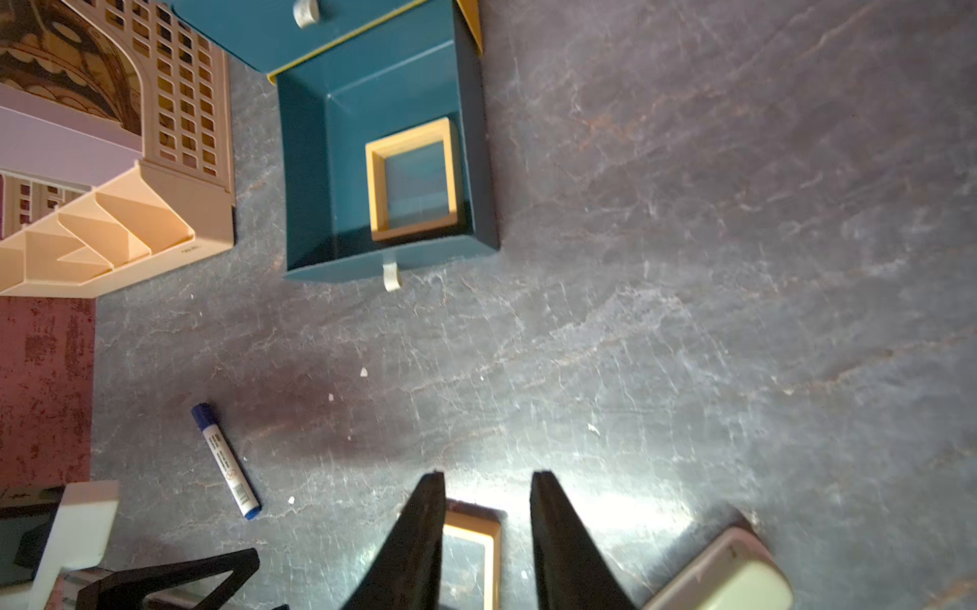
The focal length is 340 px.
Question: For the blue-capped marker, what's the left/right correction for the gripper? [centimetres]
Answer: About 29.2 centimeters to the left, I think.

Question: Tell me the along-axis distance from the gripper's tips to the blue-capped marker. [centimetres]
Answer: That'd be 20.5 centimeters.

